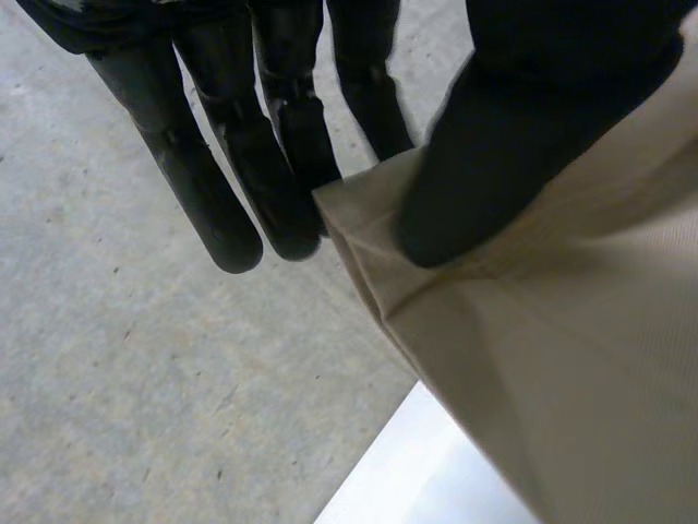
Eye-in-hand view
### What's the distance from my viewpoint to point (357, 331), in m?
About 0.476 m from the camera.

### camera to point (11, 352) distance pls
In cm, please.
I'd estimate 39.9 cm.

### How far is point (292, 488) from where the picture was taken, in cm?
Roughly 41.8 cm.

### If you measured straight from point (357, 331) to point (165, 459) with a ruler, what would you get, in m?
~0.226 m

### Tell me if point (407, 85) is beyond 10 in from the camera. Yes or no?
yes

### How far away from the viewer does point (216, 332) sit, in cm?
44.4 cm from the camera.

